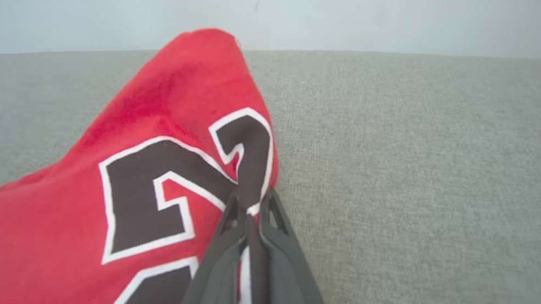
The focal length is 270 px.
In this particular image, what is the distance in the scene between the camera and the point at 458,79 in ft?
0.789

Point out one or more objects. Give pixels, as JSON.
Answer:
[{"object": "red garment", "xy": [49, 233]}]

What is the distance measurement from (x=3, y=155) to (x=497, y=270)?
13.27 inches

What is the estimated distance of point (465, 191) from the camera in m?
0.151

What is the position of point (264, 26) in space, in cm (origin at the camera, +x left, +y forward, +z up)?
(1.0, 45.4, 19.8)

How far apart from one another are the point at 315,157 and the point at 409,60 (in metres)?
0.170

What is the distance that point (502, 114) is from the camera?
20.1 cm

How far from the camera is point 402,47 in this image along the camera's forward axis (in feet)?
1.421

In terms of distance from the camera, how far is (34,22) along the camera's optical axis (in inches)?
20.52

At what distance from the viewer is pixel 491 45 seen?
0.408 metres

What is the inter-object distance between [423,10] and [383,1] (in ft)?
0.183

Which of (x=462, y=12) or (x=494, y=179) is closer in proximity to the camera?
(x=494, y=179)

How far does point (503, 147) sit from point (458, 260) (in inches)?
3.77

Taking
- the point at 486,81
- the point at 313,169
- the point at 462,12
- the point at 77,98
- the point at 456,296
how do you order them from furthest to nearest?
the point at 462,12 > the point at 77,98 > the point at 486,81 > the point at 313,169 > the point at 456,296

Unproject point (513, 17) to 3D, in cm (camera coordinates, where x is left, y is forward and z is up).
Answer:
(-32.9, 38.1, 18.2)

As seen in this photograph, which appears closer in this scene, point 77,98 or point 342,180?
point 342,180

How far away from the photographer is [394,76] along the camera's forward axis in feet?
0.816

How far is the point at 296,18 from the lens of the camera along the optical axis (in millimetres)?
438
